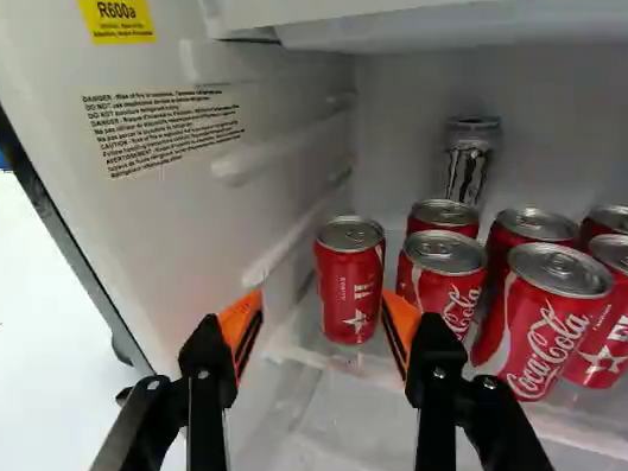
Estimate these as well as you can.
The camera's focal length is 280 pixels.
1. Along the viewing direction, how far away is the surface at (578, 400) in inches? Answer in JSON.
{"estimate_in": 7.8}
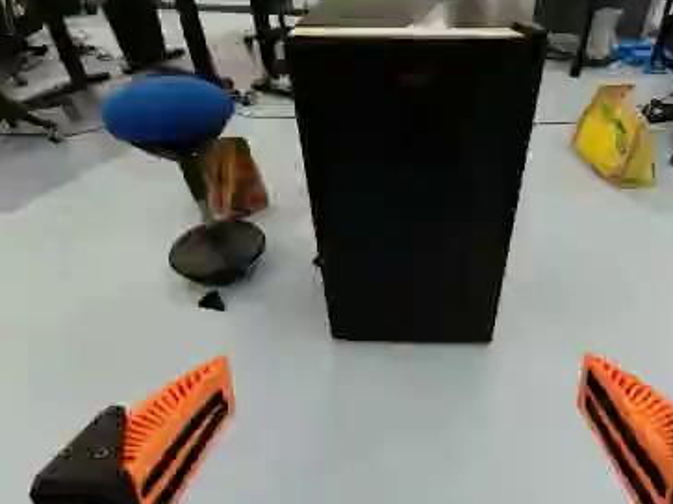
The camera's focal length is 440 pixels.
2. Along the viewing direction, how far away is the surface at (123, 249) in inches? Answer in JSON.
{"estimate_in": 67.0}
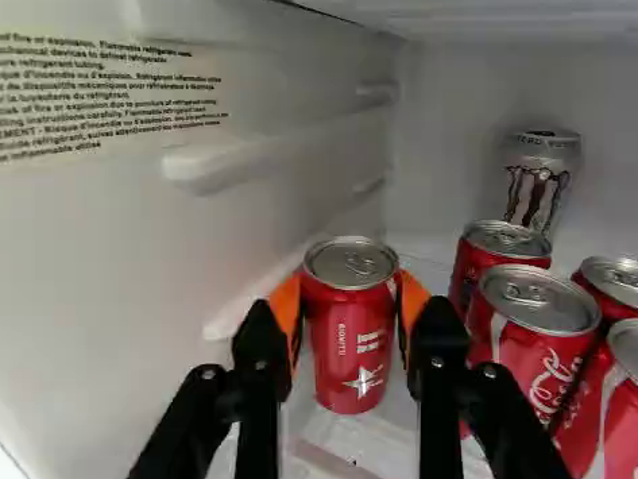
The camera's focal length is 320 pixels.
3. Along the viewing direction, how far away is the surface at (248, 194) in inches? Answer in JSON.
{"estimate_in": 6.7}
